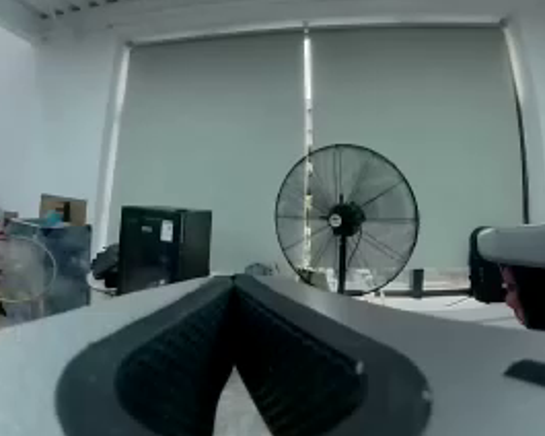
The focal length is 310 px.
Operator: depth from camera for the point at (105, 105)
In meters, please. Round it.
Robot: 2.5
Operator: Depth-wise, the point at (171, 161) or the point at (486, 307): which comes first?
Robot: point at (486, 307)
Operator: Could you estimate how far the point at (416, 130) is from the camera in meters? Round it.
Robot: 2.4
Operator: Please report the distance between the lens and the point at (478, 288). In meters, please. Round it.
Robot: 2.3
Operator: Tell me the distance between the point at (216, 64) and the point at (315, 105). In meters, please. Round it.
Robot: 1.0
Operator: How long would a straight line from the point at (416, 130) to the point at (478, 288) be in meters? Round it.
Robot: 1.3
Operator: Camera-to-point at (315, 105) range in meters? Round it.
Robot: 2.4
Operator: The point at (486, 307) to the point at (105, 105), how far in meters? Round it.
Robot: 3.5
